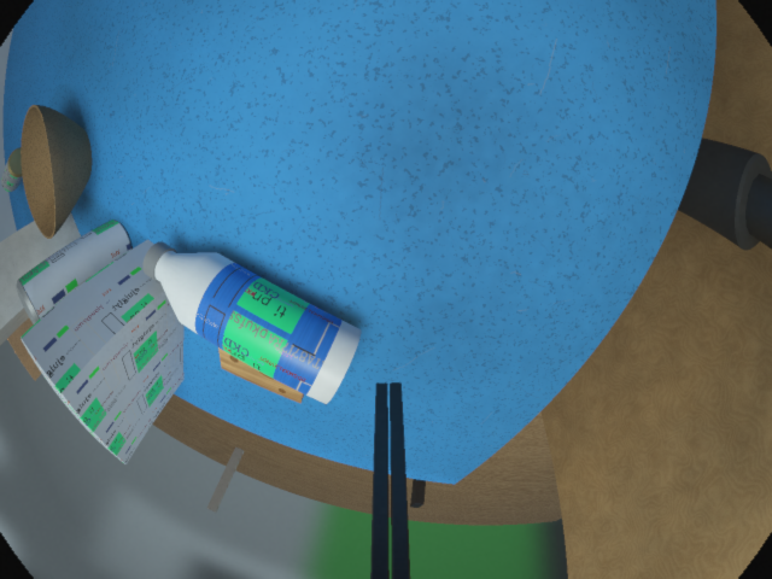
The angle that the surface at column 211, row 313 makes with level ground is 30°.
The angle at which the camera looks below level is 58°.
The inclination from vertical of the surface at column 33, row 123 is 22°.
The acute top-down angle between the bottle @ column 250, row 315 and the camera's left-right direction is 28°.
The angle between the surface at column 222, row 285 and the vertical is 22°.
